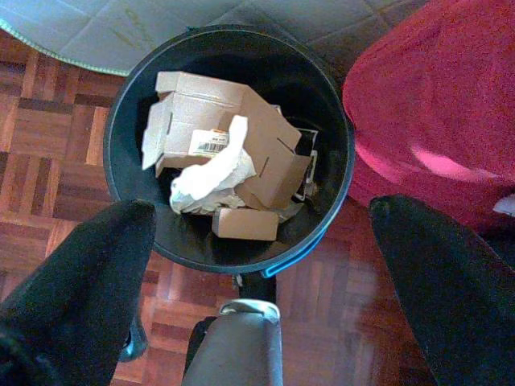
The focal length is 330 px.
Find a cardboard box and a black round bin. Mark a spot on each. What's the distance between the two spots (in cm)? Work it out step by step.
Cardboard box: at (247, 224), depth ≈ 41.2 cm
Black round bin: at (276, 66), depth ≈ 40.9 cm
Difference across the image ≈ 20.3 cm
Depth difference = 41.2 − 40.9 = 0.3 cm
Total distance = √(difference across the image² + depth difference²) = √(20.3² + 0.3²) = 20.3 cm
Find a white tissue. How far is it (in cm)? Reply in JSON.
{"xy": [231, 166], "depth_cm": 43.6}
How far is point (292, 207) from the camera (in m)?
0.47
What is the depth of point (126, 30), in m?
0.46
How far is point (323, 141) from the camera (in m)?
0.45
